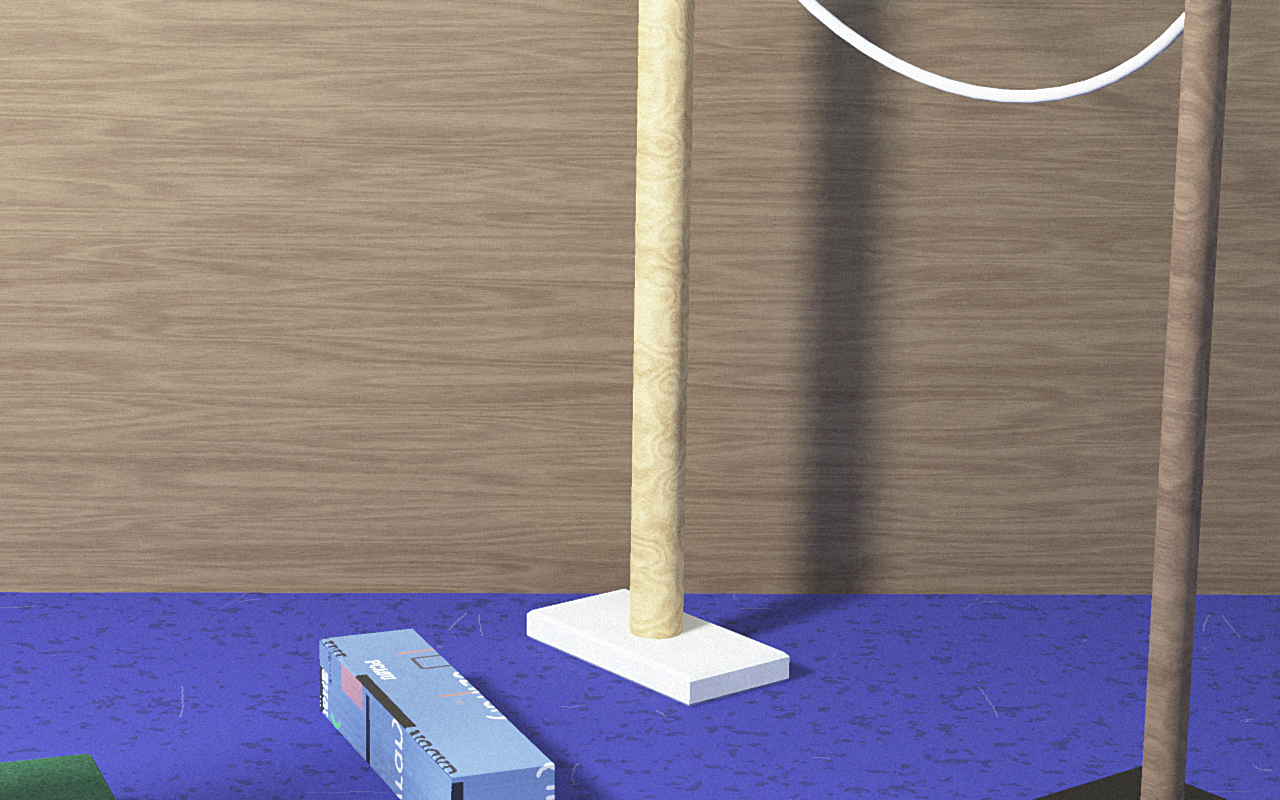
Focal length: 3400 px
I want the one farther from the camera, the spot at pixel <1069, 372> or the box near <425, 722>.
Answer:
That's the spot at pixel <1069, 372>.
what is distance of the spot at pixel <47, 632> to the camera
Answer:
That's 1.69 m.
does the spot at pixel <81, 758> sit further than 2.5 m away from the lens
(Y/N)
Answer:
N
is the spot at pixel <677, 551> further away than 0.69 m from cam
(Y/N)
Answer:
Y
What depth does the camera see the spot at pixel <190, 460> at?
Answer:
1.73 m, roughly.
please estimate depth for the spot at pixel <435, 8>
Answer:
It's about 1.68 m away.
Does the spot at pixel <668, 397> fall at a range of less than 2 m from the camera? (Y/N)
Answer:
Y
